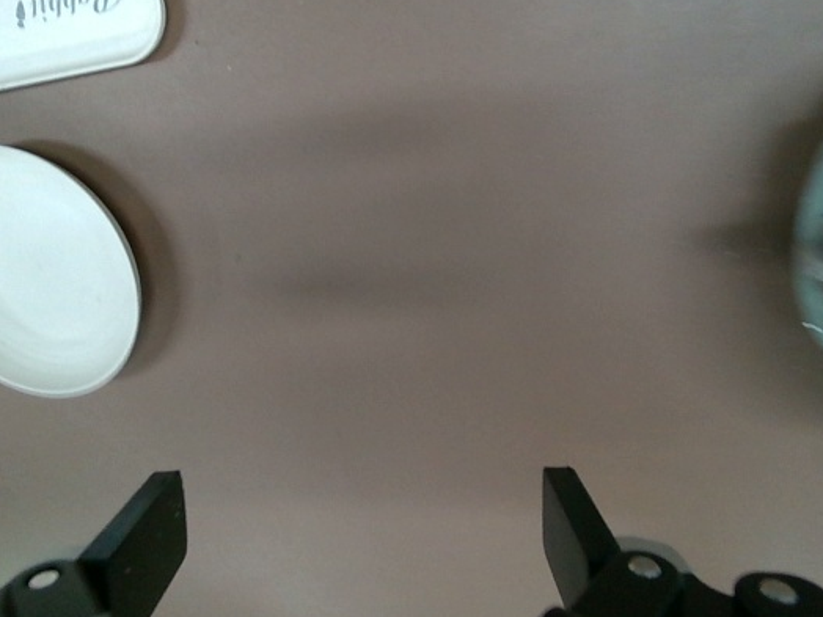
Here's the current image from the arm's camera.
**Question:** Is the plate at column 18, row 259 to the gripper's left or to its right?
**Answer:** That's left.

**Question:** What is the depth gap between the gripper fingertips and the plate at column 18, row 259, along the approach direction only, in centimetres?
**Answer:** Around 31.5 centimetres forward.

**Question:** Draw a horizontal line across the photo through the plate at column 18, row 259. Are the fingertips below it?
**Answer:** Yes.

